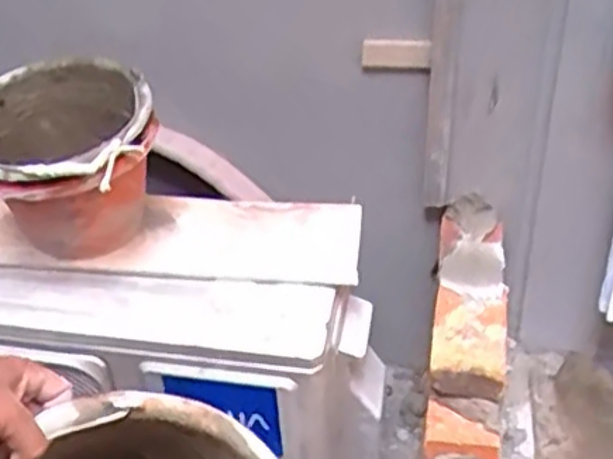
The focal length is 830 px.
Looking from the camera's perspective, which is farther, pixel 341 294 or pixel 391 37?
pixel 391 37

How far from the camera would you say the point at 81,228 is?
1023 mm

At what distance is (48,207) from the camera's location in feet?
3.318

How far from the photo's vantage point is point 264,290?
1.041m

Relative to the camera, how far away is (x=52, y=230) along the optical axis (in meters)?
1.040

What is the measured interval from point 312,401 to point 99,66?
0.509m

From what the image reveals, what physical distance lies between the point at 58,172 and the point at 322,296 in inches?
13.65

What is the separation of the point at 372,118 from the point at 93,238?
511mm

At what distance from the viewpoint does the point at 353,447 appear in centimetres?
120.2

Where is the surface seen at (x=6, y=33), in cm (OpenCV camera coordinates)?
(-52.1, -34.1, 143.2)

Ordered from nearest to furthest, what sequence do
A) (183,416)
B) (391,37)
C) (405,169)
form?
(183,416)
(391,37)
(405,169)

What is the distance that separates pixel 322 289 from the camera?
1.027 meters

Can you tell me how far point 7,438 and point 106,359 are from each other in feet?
1.687

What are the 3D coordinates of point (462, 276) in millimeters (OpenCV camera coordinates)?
(233, 70, 1235)

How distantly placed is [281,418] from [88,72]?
20.20 inches

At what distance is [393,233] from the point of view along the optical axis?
56.31 inches

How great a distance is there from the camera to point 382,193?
1418 millimetres

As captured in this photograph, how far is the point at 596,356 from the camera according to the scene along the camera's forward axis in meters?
1.590

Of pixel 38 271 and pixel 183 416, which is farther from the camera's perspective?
pixel 38 271

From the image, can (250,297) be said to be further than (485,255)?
No

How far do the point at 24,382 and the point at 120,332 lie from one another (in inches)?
18.73

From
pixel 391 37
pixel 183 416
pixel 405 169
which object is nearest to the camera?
pixel 183 416

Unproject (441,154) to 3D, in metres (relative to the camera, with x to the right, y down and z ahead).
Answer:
(0.201, -0.112, 1.235)
